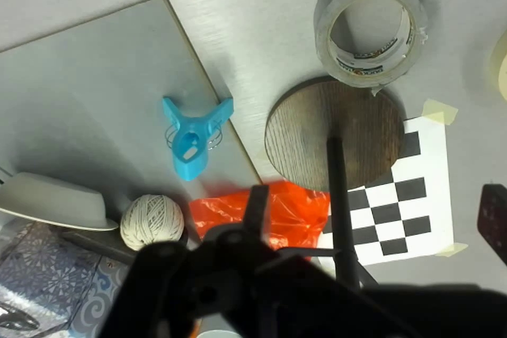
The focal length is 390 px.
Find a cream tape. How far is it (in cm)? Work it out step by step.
Pixel: (438, 112)
Opposite edges: (423, 106), (455, 118)
Apparent size = √((455 − 423)² + (118 − 106)²) = 34 px
Real size ≈ 4.3 cm
Depth = focal length × real size / apparent size = 390 × 4.3 / 34 = 49.3 cm
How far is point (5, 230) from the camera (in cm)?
56.9
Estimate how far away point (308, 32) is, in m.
0.41
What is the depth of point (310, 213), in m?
0.57
